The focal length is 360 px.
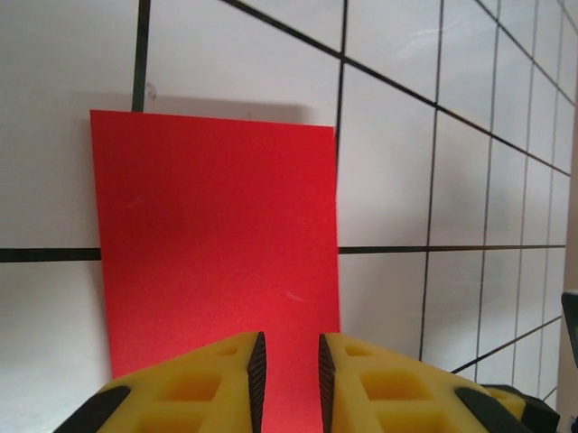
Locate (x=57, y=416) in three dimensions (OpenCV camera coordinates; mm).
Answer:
(-70, 60, 108)

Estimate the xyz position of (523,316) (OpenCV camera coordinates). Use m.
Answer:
(0.263, 0.109, 0.394)

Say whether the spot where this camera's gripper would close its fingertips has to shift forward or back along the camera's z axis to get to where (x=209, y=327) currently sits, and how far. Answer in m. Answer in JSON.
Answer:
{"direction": "forward", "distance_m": 0.038}

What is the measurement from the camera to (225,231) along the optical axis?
13.3cm

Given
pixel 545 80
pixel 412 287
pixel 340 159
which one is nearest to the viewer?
pixel 340 159

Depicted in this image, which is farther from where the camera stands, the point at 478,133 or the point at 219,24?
the point at 478,133

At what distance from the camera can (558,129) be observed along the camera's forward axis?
45.6cm

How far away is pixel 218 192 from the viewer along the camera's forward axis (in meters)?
0.131

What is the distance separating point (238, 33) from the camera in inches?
5.65

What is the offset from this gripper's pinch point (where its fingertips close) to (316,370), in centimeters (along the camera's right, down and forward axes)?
(1.2, 3.4, 6.6)

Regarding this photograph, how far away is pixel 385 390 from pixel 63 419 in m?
0.100

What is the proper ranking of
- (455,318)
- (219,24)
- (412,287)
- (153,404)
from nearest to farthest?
(153,404)
(219,24)
(412,287)
(455,318)

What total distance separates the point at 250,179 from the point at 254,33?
6.3 centimetres

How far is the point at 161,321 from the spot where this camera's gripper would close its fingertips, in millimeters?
53

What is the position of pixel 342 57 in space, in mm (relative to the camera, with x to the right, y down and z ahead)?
(29, -84, 184)

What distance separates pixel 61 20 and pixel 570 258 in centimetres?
64.7

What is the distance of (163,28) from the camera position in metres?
0.124

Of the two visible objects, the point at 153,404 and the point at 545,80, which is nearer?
the point at 153,404

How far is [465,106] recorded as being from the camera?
279 millimetres

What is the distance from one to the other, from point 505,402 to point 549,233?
1.166 feet

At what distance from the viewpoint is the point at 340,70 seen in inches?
7.23

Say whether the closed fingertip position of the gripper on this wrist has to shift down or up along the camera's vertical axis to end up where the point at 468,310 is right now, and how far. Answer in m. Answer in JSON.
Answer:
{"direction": "down", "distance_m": 0.043}

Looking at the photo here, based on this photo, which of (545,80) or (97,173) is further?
(545,80)

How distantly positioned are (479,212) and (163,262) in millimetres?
277

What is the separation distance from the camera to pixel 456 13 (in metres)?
0.264

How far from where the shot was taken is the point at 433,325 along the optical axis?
260 mm

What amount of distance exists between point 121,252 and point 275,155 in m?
0.068
